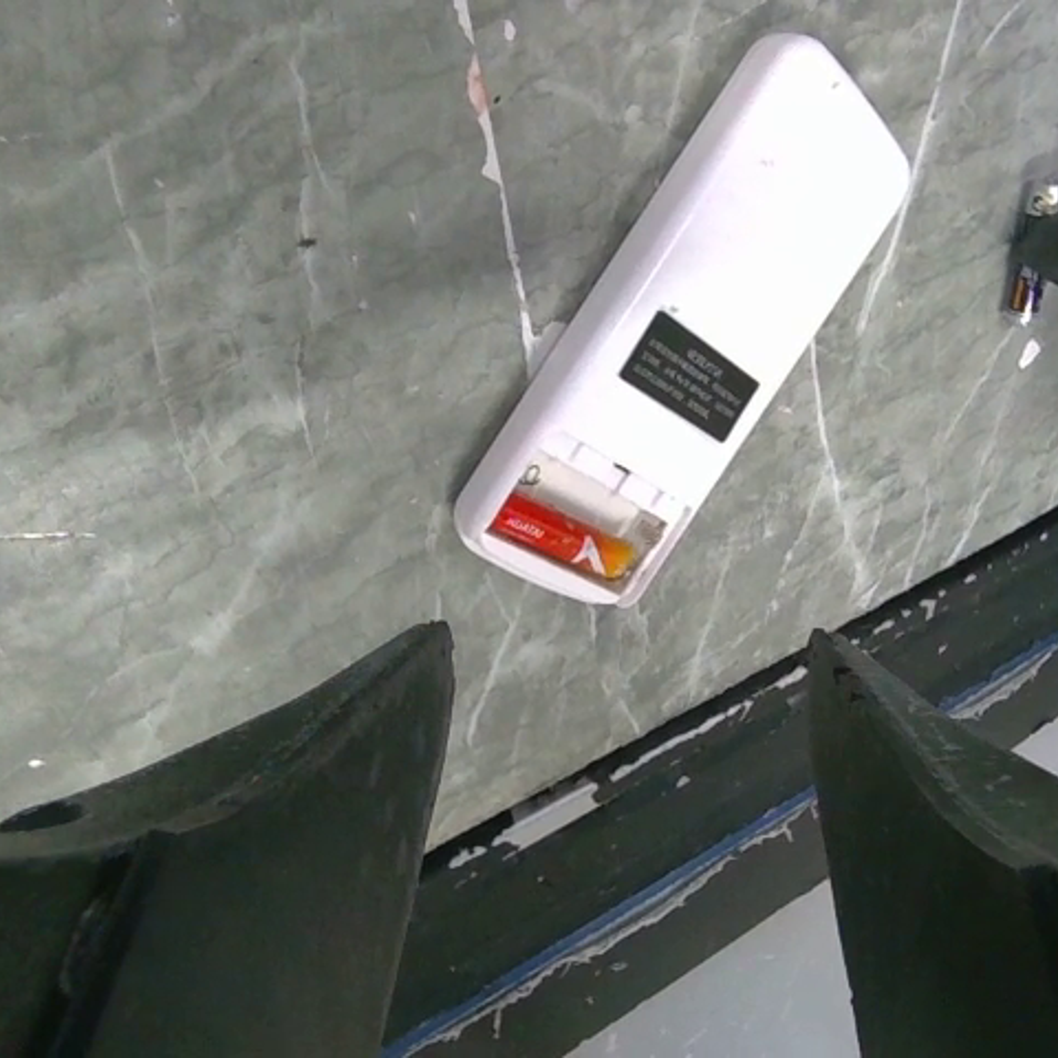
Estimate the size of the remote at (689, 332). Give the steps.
Actual size ≈ 13.1 cm
Edge pixels: (528, 579), (852, 85)
Apparent size = √((852 − 528)² + (579 − 85)²) = 591 px
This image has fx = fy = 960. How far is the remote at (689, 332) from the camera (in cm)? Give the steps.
Depth = focal length × actual size / apparent size = 960 × 13.1 / 591 = 21.3 cm
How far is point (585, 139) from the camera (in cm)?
19.8
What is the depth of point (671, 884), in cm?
32.9
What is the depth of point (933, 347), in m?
0.29
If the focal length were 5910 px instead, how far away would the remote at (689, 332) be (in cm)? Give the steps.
Depth = focal length × actual size / apparent size = 5910 × 13.1 / 591 = 131.0 cm
